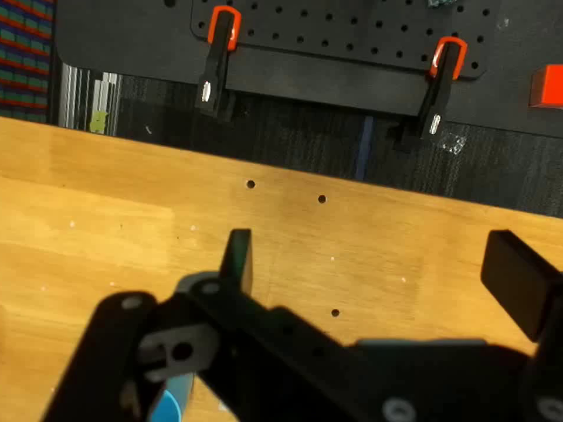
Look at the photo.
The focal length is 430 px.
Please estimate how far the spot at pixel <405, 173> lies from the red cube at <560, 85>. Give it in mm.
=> 802mm
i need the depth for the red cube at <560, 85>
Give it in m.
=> 0.421m
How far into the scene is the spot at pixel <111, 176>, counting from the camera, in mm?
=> 493mm
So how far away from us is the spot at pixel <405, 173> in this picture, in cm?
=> 122.0cm
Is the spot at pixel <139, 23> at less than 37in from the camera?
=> Yes
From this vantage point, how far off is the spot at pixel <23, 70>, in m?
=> 1.090m
